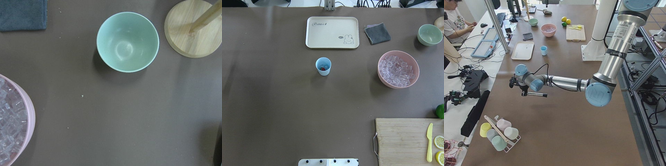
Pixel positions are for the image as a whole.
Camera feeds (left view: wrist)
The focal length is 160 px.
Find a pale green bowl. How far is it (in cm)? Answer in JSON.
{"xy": [128, 41], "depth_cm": 39.0}
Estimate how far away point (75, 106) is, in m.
0.386
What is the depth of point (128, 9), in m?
0.412
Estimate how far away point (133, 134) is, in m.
0.381
